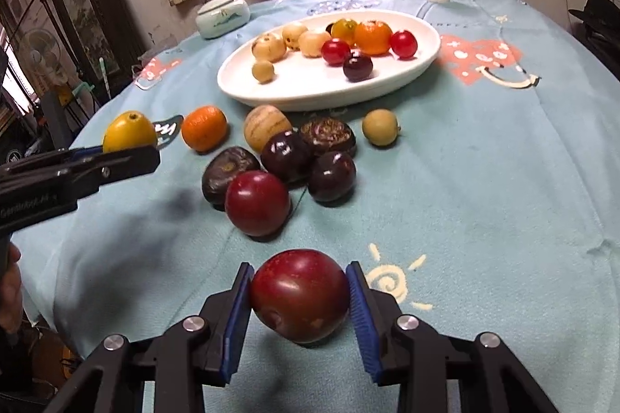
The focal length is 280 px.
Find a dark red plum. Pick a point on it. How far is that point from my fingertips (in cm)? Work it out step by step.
Where the fingertips would meet: pixel (304, 276), depth ~ 12.9 cm
Dark red plum: pixel (300, 301), depth ~ 9.9 cm
Ahead = object depth - fingertip depth = 9.9 - 12.9 = -3.0 cm
Right of the fingertips ~ -0.2 cm
Down from the fingertips ~ 0.1 cm
Straight-line distance = sqrt(ahead**2 + right**2 + down**2) = sqrt((-3.0)**2 + (-0.2)**2 + 0.1**2) = 3.0 cm
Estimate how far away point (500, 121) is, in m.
0.184
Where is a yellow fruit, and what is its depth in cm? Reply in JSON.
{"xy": [129, 131], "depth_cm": 14.6}
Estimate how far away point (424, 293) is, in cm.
12.5
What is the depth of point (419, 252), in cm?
14.1
